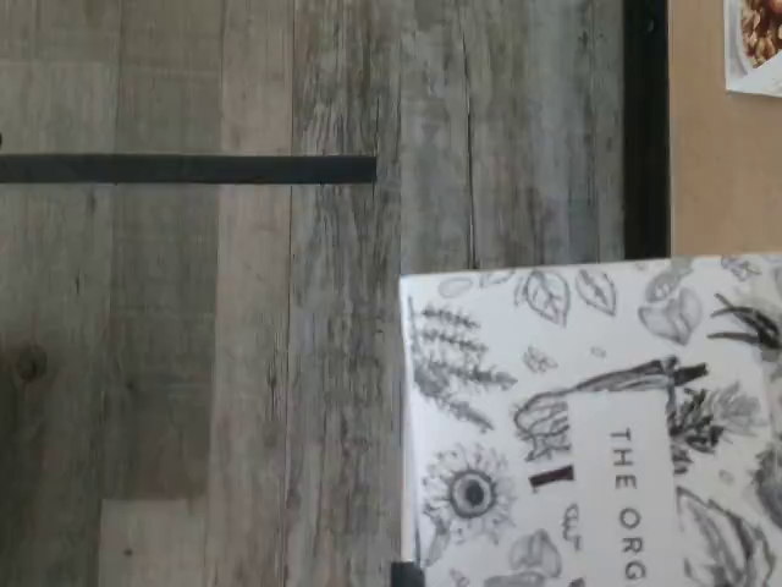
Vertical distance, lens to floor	477 mm
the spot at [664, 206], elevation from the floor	62 mm
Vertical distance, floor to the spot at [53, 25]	0 mm
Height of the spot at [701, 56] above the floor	74 mm
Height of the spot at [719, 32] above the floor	75 mm
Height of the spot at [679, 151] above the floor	73 mm
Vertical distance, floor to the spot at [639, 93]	21 mm
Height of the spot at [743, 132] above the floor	75 mm
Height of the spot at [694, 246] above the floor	73 mm
